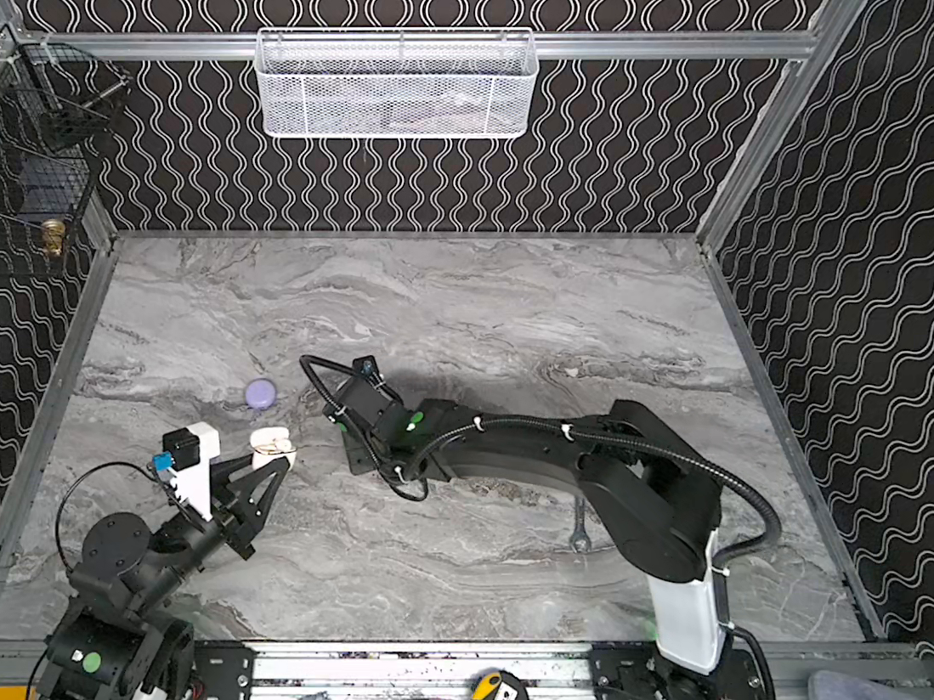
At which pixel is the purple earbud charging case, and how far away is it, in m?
(261, 394), 1.004 m
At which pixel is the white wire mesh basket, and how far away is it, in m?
(323, 84), 1.039 m
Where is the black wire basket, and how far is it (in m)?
(13, 189), 0.956 m
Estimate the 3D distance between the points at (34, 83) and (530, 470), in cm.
90.4
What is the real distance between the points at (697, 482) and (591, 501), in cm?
10.3
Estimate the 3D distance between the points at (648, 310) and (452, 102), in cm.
50.5
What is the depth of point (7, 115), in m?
0.958
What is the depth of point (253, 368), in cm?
103.9
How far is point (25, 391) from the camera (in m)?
1.008
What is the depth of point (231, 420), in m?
0.986
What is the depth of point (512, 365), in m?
1.049
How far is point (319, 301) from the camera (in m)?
1.132
